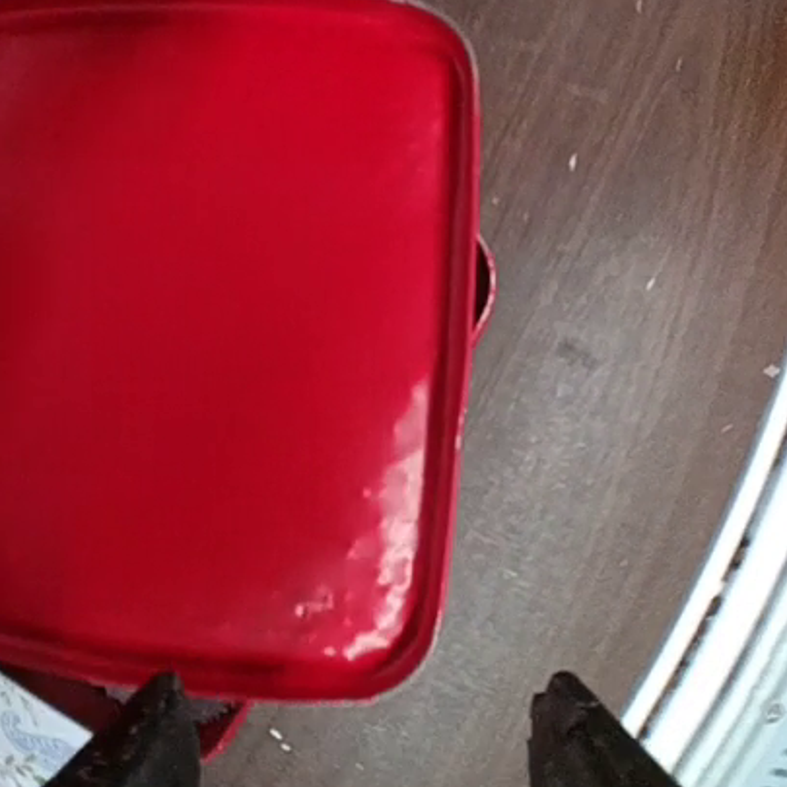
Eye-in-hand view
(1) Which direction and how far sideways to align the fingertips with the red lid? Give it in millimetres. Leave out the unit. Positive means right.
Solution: -57
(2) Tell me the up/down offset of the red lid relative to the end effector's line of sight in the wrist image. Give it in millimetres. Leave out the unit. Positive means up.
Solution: +30
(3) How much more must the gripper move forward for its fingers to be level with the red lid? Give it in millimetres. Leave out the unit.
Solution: 85
